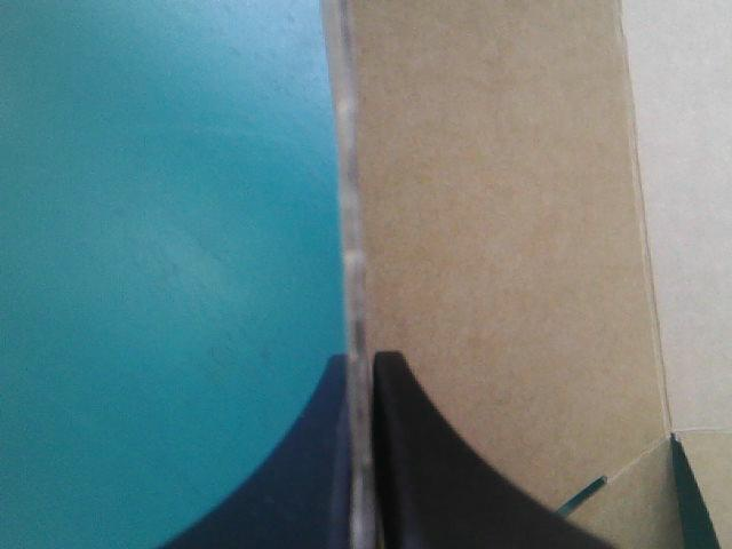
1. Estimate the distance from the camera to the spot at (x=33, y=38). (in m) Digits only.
0.38
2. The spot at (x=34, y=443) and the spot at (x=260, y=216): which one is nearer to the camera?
spot at (x=260, y=216)
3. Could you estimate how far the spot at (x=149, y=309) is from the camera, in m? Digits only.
0.37
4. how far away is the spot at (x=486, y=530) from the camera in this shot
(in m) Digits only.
0.06
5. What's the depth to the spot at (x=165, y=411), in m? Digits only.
0.37
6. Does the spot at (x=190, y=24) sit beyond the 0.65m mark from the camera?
no
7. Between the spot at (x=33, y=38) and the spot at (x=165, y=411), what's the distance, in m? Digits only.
0.26
